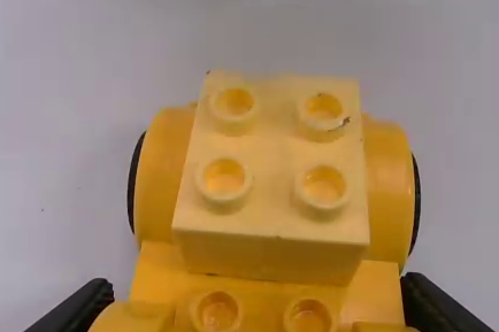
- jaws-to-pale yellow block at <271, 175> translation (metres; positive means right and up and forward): (0.003, 0.034, -0.006)
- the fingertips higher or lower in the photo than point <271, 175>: lower
